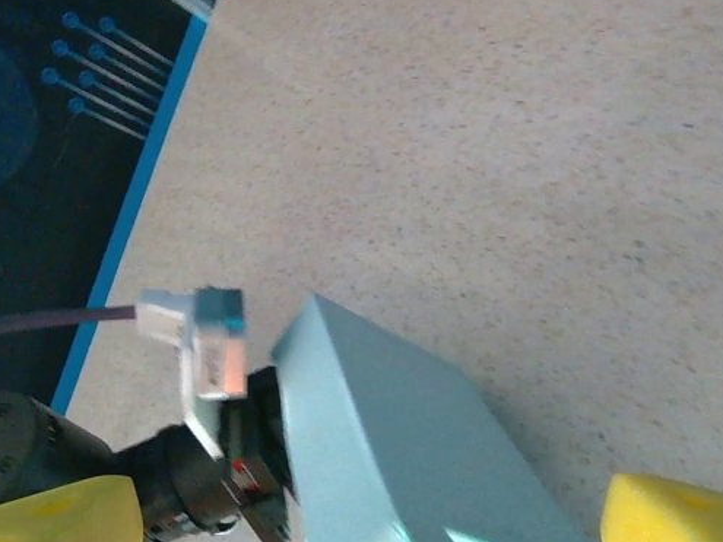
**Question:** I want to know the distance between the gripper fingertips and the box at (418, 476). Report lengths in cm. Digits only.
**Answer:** 9.5

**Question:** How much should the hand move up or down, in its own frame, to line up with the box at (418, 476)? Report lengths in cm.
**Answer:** 6.2 down

